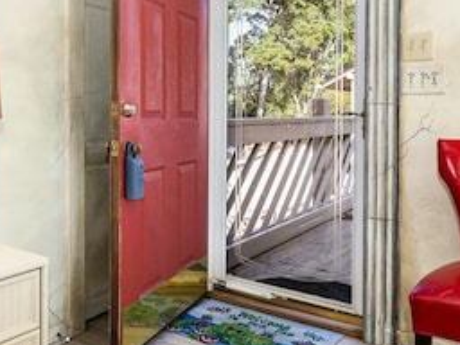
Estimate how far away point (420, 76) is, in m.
2.211
